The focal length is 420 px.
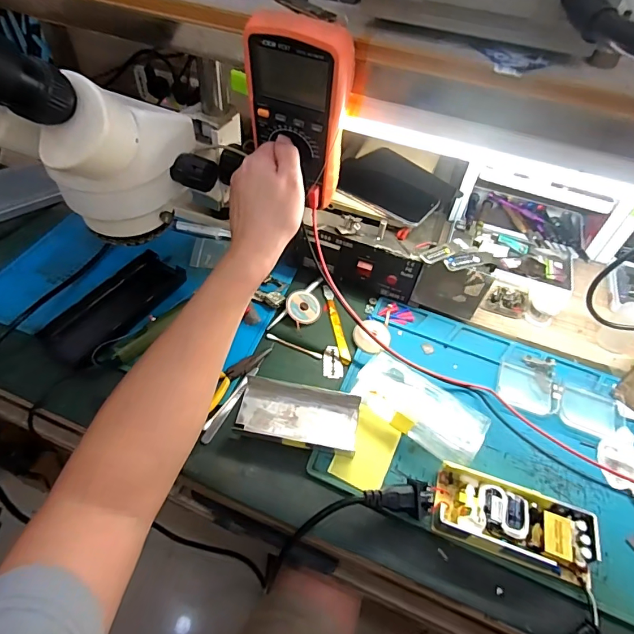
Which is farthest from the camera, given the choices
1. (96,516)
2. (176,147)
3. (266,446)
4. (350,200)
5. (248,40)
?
(350,200)

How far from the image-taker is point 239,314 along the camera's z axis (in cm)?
35.6

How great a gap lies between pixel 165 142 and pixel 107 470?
0.886 ft

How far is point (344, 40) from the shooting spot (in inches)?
12.45

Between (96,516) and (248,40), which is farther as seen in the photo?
(248,40)

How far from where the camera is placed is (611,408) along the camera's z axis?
473mm

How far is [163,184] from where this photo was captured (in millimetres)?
391

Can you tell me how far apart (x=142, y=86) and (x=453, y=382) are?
2.473 ft

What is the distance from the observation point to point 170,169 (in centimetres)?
38.8

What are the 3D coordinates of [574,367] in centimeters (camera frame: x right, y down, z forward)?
(30.8, 5.9, 51.2)

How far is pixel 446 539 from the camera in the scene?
389mm

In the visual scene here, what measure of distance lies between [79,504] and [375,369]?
29.0cm

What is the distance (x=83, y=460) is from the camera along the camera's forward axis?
11.91 inches

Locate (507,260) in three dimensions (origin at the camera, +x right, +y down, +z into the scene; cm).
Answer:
(28.1, -8.6, 62.0)

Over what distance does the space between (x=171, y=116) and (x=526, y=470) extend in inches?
18.81

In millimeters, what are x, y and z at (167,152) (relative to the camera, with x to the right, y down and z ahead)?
(-136, -151, 372)

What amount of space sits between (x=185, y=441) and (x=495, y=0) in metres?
0.415

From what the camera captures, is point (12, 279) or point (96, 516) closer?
point (96, 516)

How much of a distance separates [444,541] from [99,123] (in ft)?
1.450

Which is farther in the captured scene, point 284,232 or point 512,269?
point 512,269

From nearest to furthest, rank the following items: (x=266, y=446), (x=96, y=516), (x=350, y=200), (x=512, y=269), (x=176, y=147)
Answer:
(x=96, y=516)
(x=176, y=147)
(x=266, y=446)
(x=350, y=200)
(x=512, y=269)

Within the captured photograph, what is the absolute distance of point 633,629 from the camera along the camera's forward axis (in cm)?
35.4

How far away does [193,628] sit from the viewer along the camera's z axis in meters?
0.951
